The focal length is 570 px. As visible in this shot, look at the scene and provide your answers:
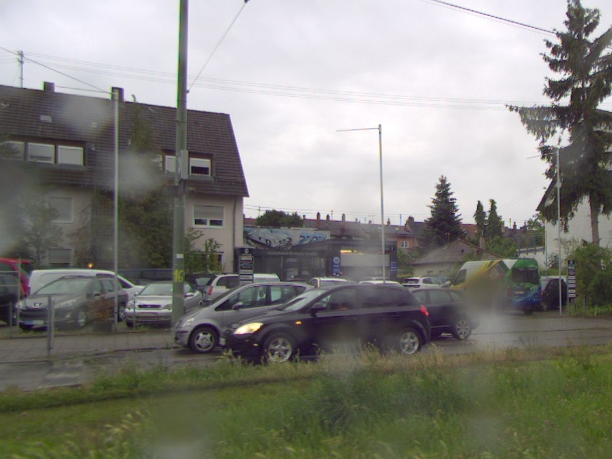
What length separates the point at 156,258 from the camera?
33690 millimetres

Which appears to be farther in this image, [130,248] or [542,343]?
[130,248]

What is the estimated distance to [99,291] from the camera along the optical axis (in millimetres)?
17322

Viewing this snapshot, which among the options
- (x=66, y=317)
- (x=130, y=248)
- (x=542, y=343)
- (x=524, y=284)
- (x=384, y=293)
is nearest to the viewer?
(x=542, y=343)

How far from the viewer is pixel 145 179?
3372cm

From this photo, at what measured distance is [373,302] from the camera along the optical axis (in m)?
11.1

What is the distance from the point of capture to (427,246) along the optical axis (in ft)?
199

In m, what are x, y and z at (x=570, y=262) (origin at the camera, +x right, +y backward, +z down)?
(11.64, -23.56, 1.35)

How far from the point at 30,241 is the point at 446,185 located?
41.3 m

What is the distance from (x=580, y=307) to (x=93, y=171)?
88.7 feet

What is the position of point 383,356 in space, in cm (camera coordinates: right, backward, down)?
(130, -923, 202)

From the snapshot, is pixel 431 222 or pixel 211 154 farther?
pixel 431 222

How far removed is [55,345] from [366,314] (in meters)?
7.76

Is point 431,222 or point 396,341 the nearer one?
point 396,341

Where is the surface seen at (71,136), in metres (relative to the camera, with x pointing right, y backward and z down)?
(-13.67, -36.62, -5.26)

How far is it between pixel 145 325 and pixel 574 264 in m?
18.4

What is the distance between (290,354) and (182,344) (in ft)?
17.9

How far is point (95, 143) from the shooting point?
34.6 metres

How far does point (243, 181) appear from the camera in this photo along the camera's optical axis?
129ft

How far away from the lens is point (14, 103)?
130 feet

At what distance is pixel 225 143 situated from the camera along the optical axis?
4230 centimetres

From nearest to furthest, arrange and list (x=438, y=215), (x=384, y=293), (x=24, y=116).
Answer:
1. (x=384, y=293)
2. (x=24, y=116)
3. (x=438, y=215)

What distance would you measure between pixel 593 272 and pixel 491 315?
246 inches
